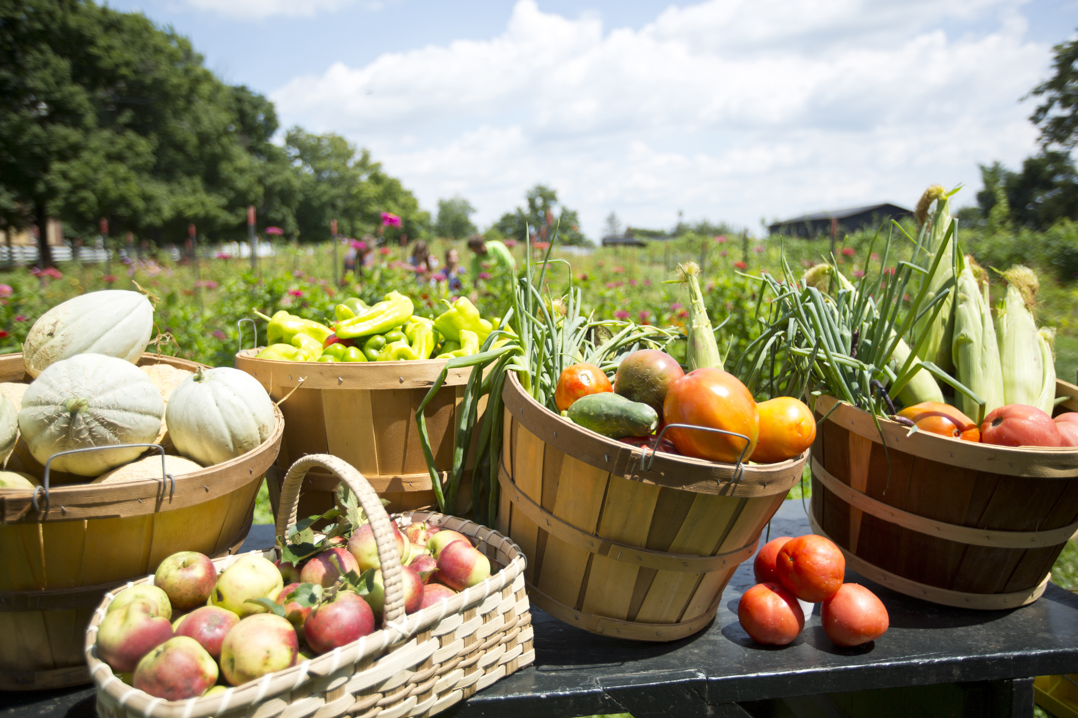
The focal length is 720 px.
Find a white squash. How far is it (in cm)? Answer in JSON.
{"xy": [89, 412], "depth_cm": 75.0}
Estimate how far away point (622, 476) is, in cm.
73.8
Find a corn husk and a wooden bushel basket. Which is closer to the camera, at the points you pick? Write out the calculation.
Corn husk: at (938, 279), depth ≈ 111.0 cm
Wooden bushel basket: at (627, 523), depth ≈ 77.2 cm
Compare the depths: 77.2 < 111.0
Closer to the camera: wooden bushel basket
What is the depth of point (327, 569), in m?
0.763
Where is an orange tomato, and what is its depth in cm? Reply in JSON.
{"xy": [712, 412], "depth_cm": 73.8}
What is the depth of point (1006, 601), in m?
0.940
